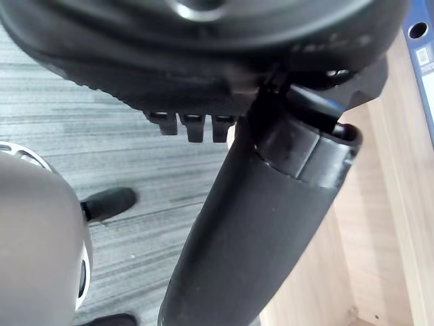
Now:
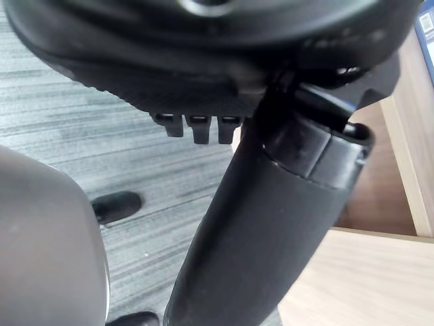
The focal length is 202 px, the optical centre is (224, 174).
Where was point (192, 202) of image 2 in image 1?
[185, 207]
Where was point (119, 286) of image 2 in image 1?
[101, 286]
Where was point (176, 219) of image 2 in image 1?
[167, 223]
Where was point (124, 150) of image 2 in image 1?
[123, 150]
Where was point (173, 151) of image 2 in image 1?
[171, 155]
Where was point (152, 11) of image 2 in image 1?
on the gripper
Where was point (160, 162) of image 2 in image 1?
[157, 165]
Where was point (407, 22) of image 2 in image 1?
on the gripper
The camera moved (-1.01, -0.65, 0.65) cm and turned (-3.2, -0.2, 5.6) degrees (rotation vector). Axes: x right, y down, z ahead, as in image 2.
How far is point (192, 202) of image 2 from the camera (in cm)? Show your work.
In image 1: (185, 207)
Lens distortion: small
Corrected for the turn = (185, 207) rotated by (3.2, 0.2, -5.6) degrees = (189, 199)
Parallax in x = 189 - 192 = -3 px, too small to triangulate
Estimated depth ≈ 61.0 cm
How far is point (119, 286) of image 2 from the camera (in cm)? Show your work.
In image 1: (101, 286)
Lens distortion: small
Corrected for the turn = (101, 286) rotated by (3.2, 0.2, -5.6) degrees = (116, 282)
Parallax in y = 282 - 286 = -4 px, too small to triangulate
Estimated depth ≈ 51.2 cm
